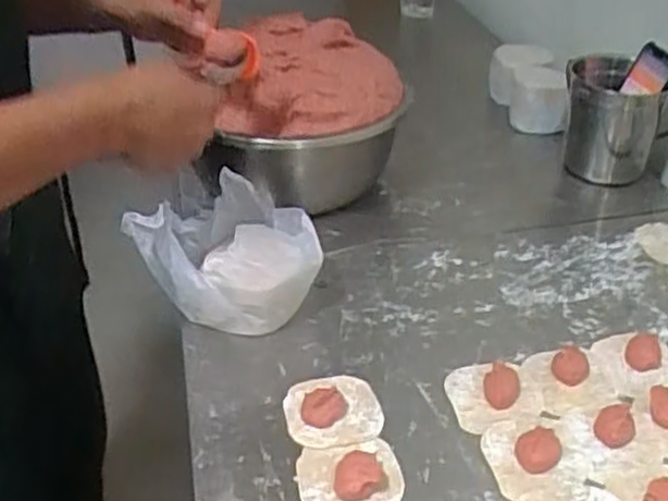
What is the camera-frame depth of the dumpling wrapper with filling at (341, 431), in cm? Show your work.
Edge pixels: (283, 412), (383, 412)
Physical size parallel to the image plane ~ 8.3 cm
Size in pixels = 383 - 283 = 100 px
Focal length ~ 770 px
Distance from the camera = focal length * physical size / size in pixels = 770 * 8.3 / 100 = 63.9 cm
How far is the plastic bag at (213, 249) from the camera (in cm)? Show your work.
Edge pixels: (194, 191), (283, 325)
Physical size parallel to the image plane ~ 15.5 cm
Size in pixels = sqrt((283 - 194)**2 + (325 - 191)**2) = 161 px
Distance from the camera = focal length * physical size / size in pixels = 770 * 15.5 / 161 = 74.1 cm
